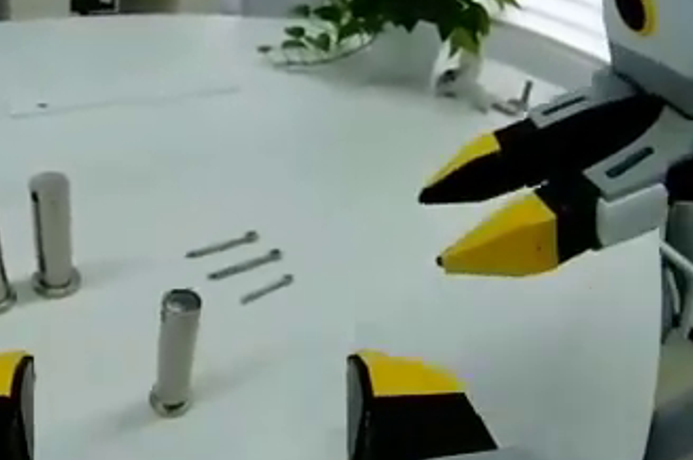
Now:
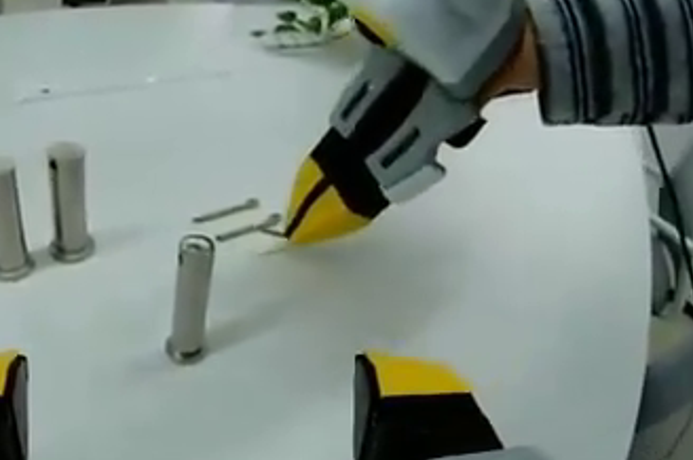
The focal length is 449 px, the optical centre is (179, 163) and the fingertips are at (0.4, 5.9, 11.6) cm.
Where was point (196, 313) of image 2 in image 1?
[180, 367]
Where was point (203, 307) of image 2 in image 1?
[188, 360]
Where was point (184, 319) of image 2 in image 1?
[168, 372]
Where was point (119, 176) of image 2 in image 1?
[111, 202]
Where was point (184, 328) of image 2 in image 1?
[168, 380]
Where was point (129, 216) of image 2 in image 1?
[120, 247]
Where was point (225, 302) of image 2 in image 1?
[213, 351]
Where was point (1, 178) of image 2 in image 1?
out of view
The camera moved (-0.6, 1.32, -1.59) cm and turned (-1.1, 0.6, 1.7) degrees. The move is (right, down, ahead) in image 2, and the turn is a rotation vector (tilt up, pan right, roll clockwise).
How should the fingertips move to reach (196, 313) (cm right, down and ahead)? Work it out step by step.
Same point in image 1: (180, 367)
Lens distortion: too large to triangulate
Estimated depth ≈ 17.7 cm
Right of the camera ≈ 0.7 cm
Down from the camera ≈ 6.1 cm
From the fingertips = (right, down, depth) - fingertips = (0.7, 6.1, 17.7) - (0.4, 5.9, 11.6) = (0.3, 0.2, 6.1) cm
Would the fingertips close on that exact spot? no
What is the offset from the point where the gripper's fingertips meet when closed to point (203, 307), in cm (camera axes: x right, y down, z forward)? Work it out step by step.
Same point in image 1: (188, 360)
Lens distortion: too large to triangulate
Estimated depth ≈ 17.8 cm
Right of the camera ≈ 1.0 cm
Down from the camera ≈ 5.9 cm
From the fingertips = (right, down, depth) - fingertips = (1.0, 5.9, 17.8) - (0.4, 5.9, 11.6) = (0.6, 0.0, 6.2) cm
Would the fingertips close on that exact spot? no
